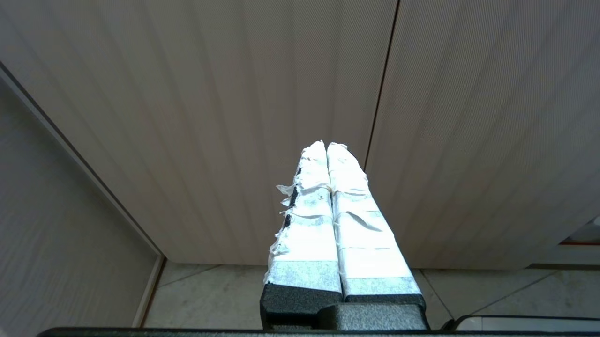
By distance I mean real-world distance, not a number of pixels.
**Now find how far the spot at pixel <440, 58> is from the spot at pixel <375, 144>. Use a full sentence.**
Between the spot at pixel <375, 144> and the spot at pixel <440, 58>, the distance is 13.3 centimeters.

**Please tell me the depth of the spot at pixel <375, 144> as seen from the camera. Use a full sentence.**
The spot at pixel <375, 144> is at a depth of 40.7 centimeters.

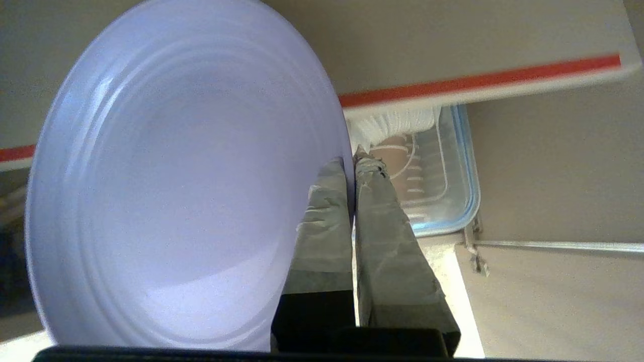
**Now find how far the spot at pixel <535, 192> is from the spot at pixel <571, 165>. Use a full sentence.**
Between the spot at pixel <571, 165> and the spot at pixel <535, 192>, the distance is 6.0 centimeters.

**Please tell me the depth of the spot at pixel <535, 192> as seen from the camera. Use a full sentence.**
The spot at pixel <535, 192> is at a depth of 29.4 centimeters.

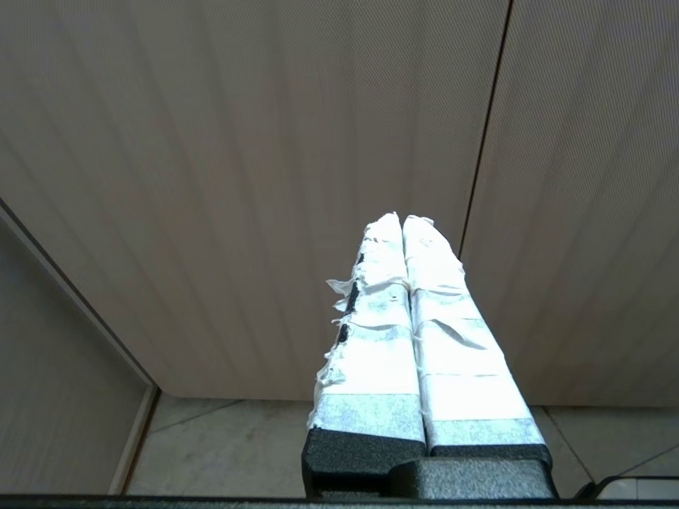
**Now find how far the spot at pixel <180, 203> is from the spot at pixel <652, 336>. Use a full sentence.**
Between the spot at pixel <652, 336> and the spot at pixel <180, 203>, the distance is 54.7 centimeters.

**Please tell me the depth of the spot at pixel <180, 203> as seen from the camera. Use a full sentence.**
The spot at pixel <180, 203> is at a depth of 41.4 centimeters.

